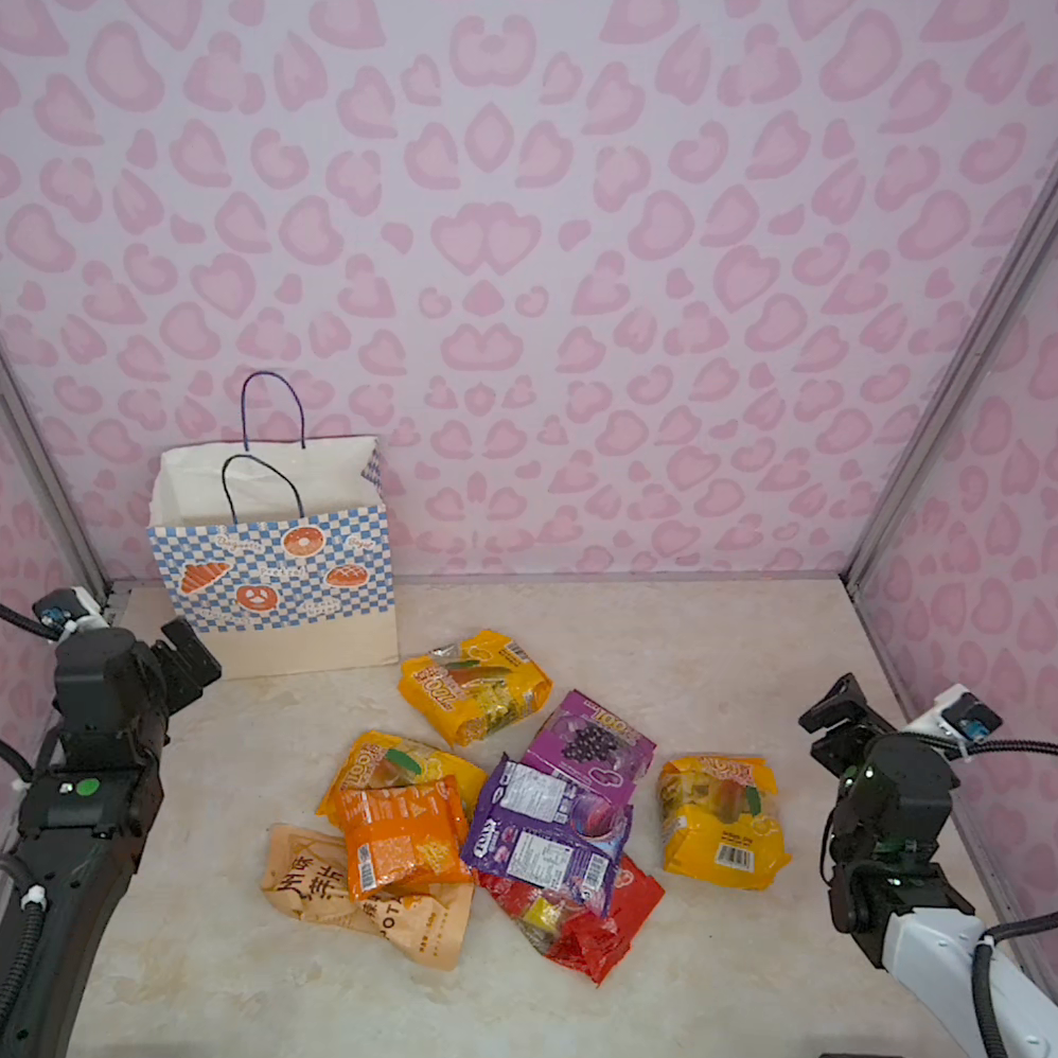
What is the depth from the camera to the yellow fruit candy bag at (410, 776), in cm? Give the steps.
Edges: (334, 776), (485, 776)
Real span: about 18.3 cm
Apparent span = 485 - 334 = 151 px
Focal length: about 790 px
Depth = focal length * real span / apparent span = 790 * 18.3 / 151 = 95.7 cm
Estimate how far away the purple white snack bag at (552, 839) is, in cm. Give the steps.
Edges: (530, 892), (574, 786)
Real span: about 12.9 cm
Apparent span = sqrt((574 - 530)^2 + (892 - 786)^2) = 115 px
Depth = focal length * real span / apparent span = 790 * 12.9 / 115 = 88.6 cm
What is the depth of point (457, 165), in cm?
83.5
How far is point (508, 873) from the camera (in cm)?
85.9
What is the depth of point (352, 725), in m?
1.064
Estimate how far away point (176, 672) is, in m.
0.703
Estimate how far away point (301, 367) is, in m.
0.994
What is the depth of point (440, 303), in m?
0.941
